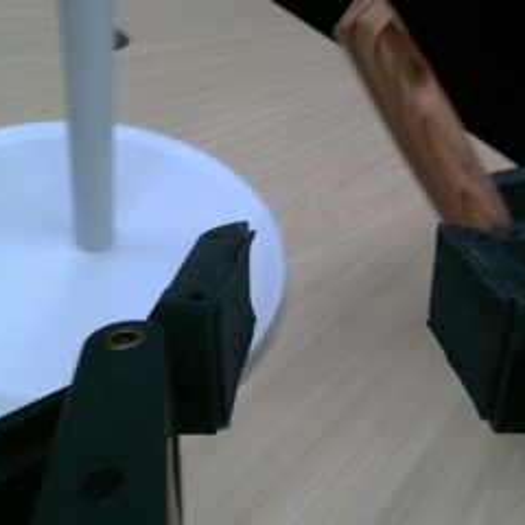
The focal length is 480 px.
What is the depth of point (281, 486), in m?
0.21
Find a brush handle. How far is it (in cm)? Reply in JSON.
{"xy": [372, 33], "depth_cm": 13.8}
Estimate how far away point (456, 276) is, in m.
0.10
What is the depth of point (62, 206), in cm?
26.0
